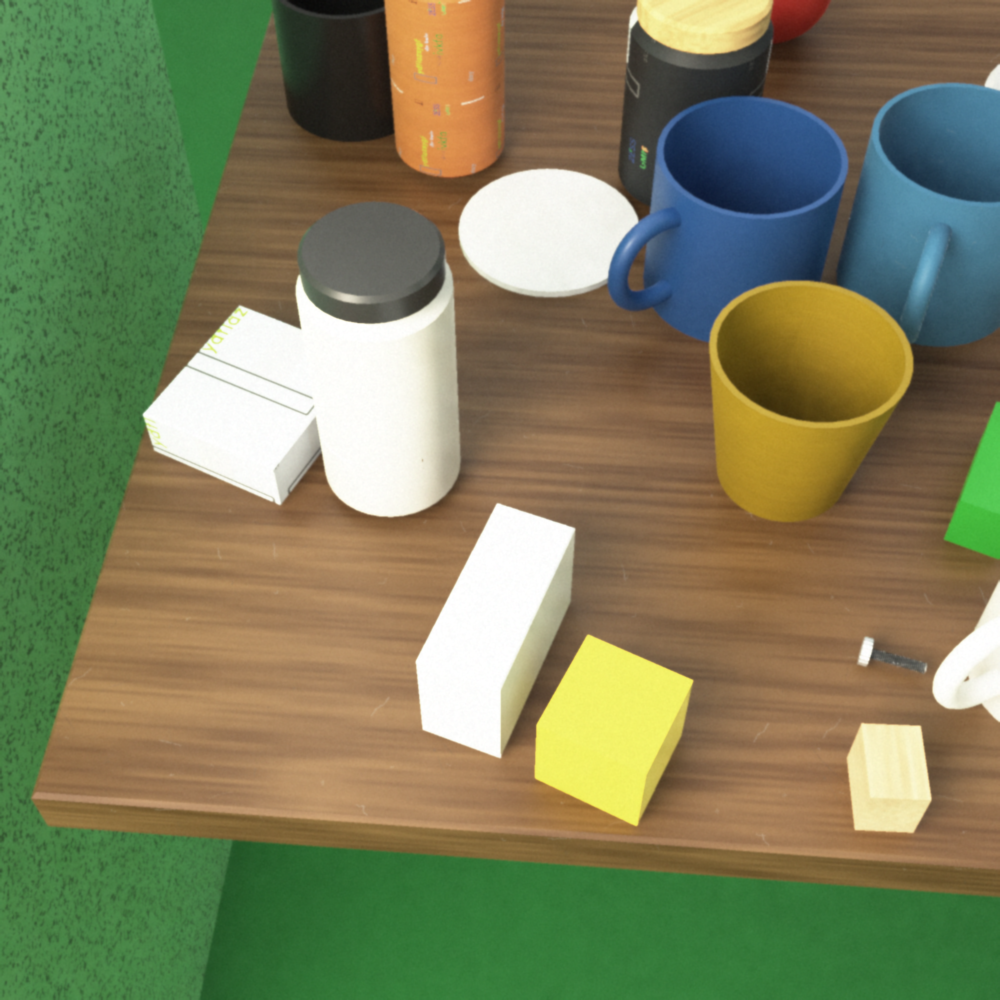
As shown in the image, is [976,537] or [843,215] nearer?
[976,537]

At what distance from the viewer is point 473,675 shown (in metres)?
0.520

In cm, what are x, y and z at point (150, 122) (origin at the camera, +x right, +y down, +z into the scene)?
(-24.4, -26.4, 97.4)

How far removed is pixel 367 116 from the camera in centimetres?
78.2

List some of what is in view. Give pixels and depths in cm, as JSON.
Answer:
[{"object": "cup", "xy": [802, 378], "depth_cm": 64.2}, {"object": "jar", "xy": [381, 355], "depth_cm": 54.3}]

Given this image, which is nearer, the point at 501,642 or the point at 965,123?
the point at 501,642

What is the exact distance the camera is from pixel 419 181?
2.540 feet

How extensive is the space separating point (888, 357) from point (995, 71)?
10.87 inches

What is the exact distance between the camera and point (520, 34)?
2.813 feet

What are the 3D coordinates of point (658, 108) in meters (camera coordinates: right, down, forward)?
(0.080, -0.197, 0.702)

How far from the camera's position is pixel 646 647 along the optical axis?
23.27 inches

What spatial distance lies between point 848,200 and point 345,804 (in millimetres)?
436

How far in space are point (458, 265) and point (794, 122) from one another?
7.25 inches

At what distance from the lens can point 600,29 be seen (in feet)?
2.823

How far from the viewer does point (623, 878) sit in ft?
4.381

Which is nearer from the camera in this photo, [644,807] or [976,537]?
[644,807]

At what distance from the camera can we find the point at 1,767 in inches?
30.76

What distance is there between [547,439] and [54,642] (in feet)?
1.211
